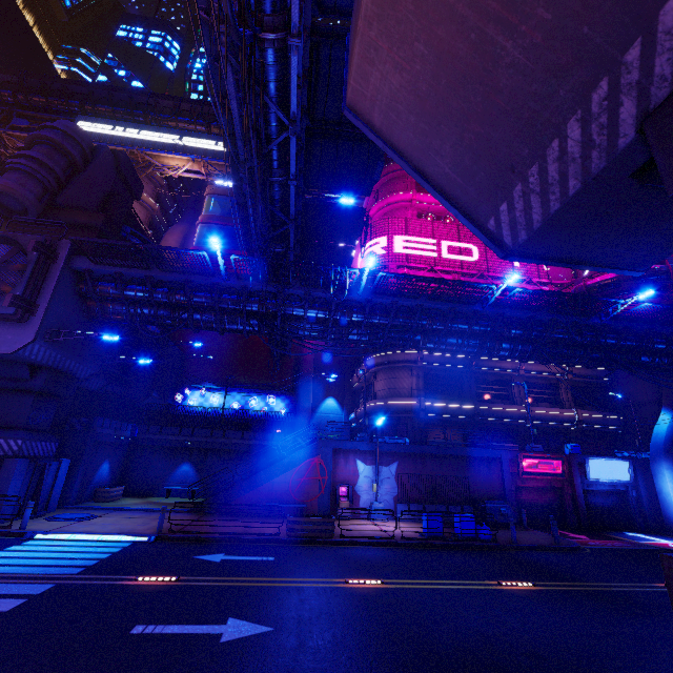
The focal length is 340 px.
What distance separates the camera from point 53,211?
2289 centimetres

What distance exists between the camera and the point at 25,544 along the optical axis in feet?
41.9

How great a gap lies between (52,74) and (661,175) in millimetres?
112549

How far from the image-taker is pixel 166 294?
18.7m

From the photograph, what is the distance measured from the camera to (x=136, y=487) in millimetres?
25766

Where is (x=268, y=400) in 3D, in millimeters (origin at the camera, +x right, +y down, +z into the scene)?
(-7168, 6724, 35562)

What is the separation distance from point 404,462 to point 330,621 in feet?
52.6

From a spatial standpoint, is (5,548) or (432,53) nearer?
(432,53)

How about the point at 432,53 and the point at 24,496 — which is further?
the point at 24,496

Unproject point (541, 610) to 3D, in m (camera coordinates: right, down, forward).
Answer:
(5.57, 7.46, 9.16)

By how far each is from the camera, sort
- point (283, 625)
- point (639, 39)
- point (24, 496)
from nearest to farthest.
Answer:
point (639, 39) → point (283, 625) → point (24, 496)

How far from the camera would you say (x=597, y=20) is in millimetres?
3916

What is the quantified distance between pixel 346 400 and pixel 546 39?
40.2 m

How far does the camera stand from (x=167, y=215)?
5538cm

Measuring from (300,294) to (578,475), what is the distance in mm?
23461

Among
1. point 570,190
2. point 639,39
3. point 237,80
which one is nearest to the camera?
point 639,39

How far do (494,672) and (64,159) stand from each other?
109 feet

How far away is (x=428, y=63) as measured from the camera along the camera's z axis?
5.65m

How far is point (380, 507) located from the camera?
20.9 m

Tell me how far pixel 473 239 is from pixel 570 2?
113 ft

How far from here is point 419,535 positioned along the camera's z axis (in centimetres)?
1705

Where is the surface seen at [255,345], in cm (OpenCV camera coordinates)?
(-923, 101, 3809)
